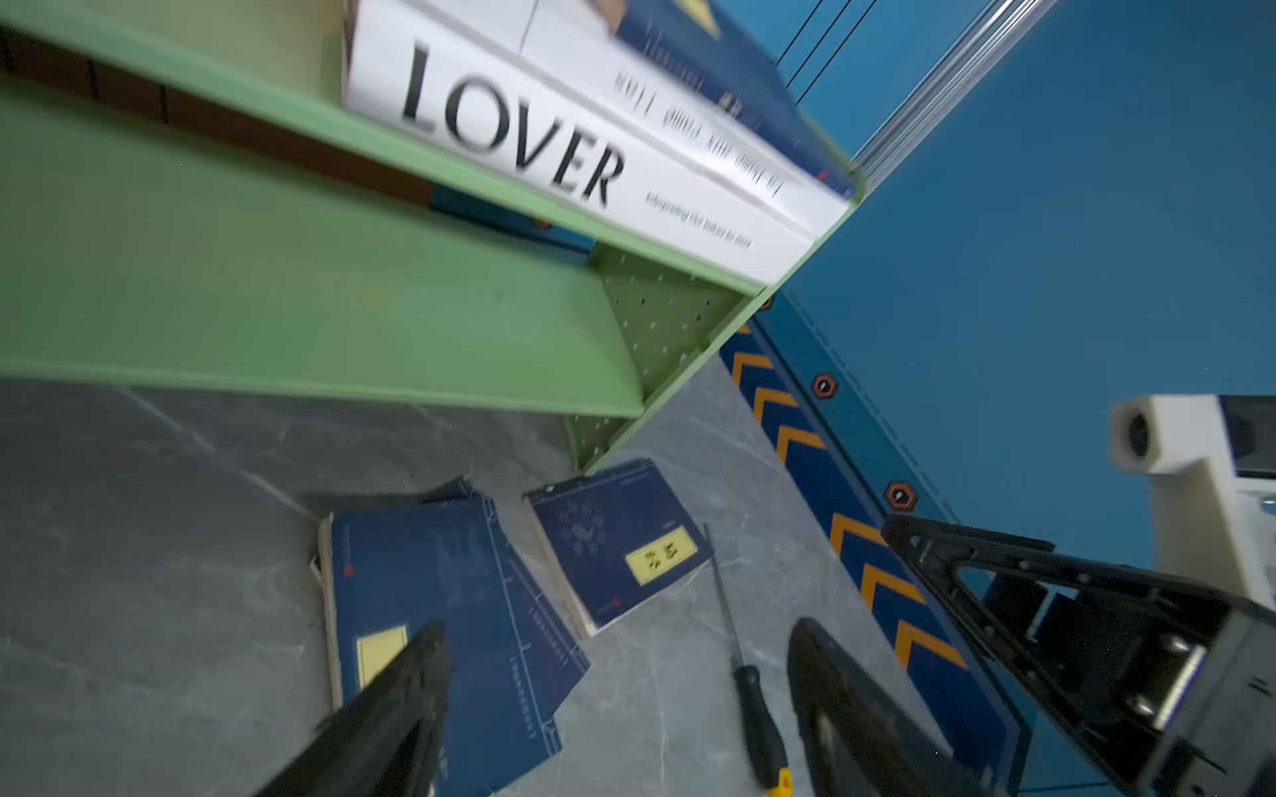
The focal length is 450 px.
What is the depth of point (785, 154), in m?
0.23
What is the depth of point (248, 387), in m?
0.24
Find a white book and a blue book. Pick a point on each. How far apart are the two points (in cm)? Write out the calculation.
White book: at (427, 78), depth ~ 15.5 cm
Blue book: at (684, 34), depth ~ 18.5 cm
Offset across the image ~ 10.0 cm
Depth offset = 18.5 - 15.5 = 3.0 cm
Straight-line distance = sqrt(offset across the image**2 + depth offset**2) = sqrt(10.0**2 + 3.0**2) = 10.4 cm
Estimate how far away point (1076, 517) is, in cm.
53.7
